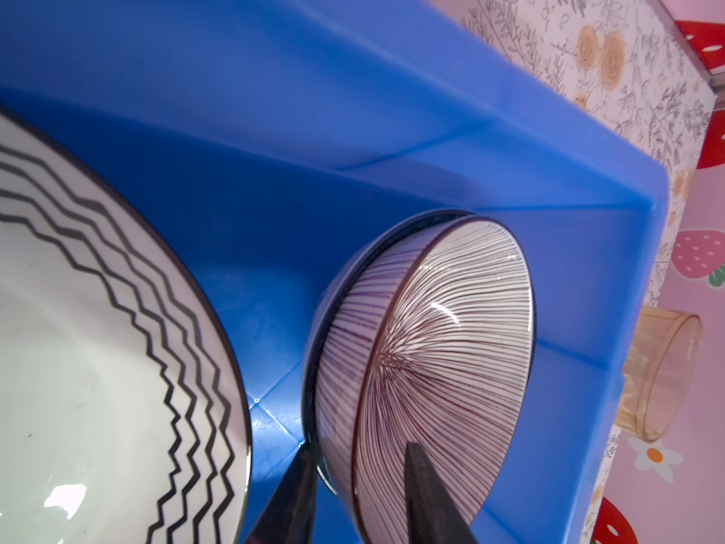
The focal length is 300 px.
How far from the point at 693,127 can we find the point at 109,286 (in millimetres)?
561

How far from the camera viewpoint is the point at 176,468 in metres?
0.11

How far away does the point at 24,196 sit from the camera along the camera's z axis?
0.07 meters

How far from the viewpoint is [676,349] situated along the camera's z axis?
0.638ft

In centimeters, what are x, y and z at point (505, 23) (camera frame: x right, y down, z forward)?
(8.8, -14.3, 19.4)

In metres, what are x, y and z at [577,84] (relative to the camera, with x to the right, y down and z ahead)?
(0.166, -0.134, 0.241)

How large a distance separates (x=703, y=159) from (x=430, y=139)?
23.46 inches

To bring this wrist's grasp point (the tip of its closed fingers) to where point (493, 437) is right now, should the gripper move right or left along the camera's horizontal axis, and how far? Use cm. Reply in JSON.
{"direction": "right", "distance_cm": 6.1}

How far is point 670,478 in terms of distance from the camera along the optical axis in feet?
1.42

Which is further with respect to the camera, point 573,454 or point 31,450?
point 573,454

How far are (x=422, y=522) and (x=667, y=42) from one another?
1.437 ft

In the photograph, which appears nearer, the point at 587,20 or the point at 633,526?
the point at 587,20

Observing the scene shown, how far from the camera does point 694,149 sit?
37.9 cm

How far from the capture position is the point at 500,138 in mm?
77

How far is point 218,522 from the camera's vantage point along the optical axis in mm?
100

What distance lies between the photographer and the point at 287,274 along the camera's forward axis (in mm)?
144

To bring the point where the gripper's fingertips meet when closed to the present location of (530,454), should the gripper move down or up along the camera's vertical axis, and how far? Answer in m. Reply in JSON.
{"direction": "down", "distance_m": 0.030}

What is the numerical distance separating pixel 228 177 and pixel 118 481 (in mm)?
111

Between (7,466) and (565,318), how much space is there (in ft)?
0.70

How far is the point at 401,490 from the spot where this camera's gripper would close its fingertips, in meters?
0.04

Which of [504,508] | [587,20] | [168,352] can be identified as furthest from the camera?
[587,20]

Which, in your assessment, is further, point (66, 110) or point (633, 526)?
point (633, 526)

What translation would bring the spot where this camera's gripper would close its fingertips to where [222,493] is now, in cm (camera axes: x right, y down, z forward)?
(-4.7, 1.5, 0.8)

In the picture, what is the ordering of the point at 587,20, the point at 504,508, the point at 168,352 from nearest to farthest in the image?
the point at 168,352 < the point at 504,508 < the point at 587,20

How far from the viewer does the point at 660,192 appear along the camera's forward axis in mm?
115

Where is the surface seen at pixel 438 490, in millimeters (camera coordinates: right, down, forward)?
(18, 48, 70)

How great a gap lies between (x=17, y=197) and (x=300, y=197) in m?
0.09
